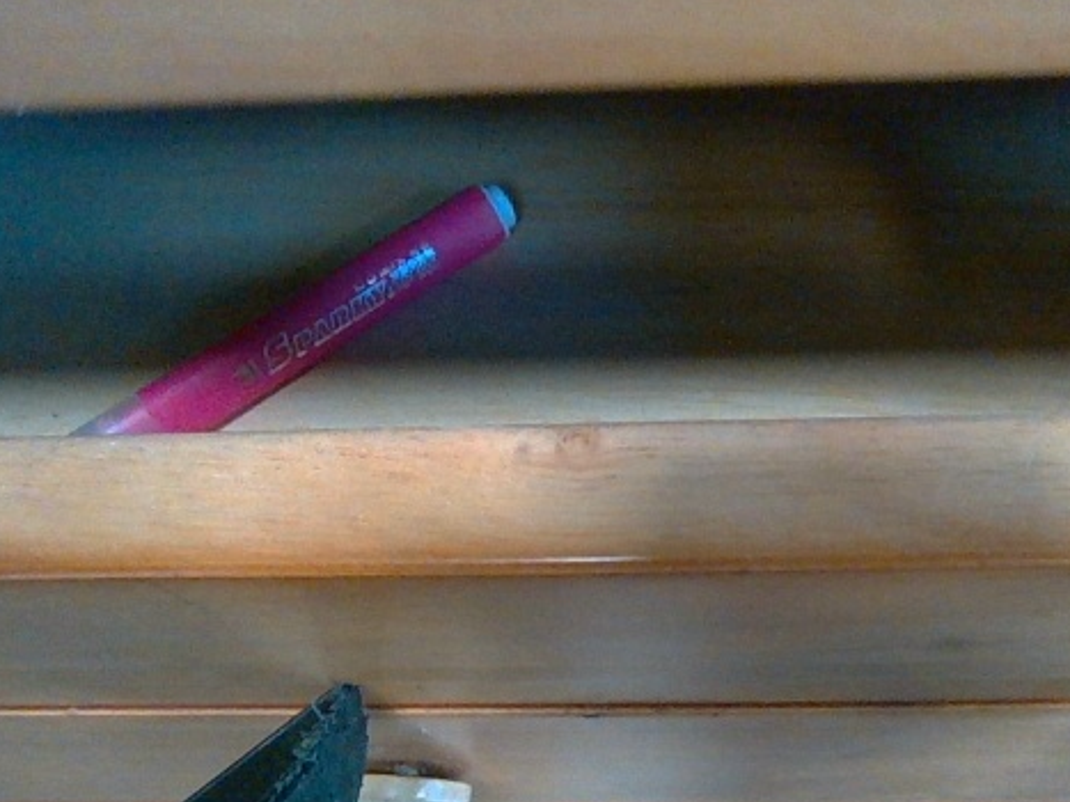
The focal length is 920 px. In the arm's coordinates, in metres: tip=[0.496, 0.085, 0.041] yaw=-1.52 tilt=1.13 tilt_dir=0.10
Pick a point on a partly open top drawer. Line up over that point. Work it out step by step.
Partly open top drawer: pixel (603, 502)
Where the gripper would land: (719, 703)
Error right in the image: about -0.008 m
Error up in the image: about 0.004 m
Image right, in the arm's axes = (cos(yaw), sin(yaw)) = (cos(-1.52), sin(-1.52)) = (0.051, -0.999)
Image up, in the arm's axes = (-sin(yaw), cos(yaw)) = (0.999, 0.051)
Move = error right * image right + error up * image up = -0.008 * (0.051, -0.999) + 0.004 * (0.999, 0.051) = (0.004, 0.008) m
Goal = tip + move = (0.496, 0.085) + (0.004, 0.008) = (0.500, 0.093) m
Distance to move = sqrt(0.004^2 + 0.008^2) = 0.009 m
Already lined up (within 0.02 m)? 0.009 < 0.02, so yes
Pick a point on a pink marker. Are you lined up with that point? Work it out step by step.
Pink marker: pixel (296, 333)
Where the gripper would land: (719, 703)
Error right in the image: about -0.096 m
Error up in the image: about 0.116 m
Image right, in the arm's axes = (cos(yaw), sin(yaw)) = (cos(-1.52), sin(-1.52)) = (0.051, -0.999)
Image up, in the arm's axes = (-sin(yaw), cos(yaw)) = (0.999, 0.051)
Move = error right * image right + error up * image up = -0.096 * (0.051, -0.999) + 0.116 * (0.999, 0.051) = (0.111, 0.102) m
Goal = tip + move = (0.496, 0.085) + (0.111, 0.102) = (0.607, 0.187) m
Distance to move = sqrt(0.111^2 + 0.102^2) = 0.151 m
Lined up (within 0.02 m)? 0.151 >= 0.02, so no
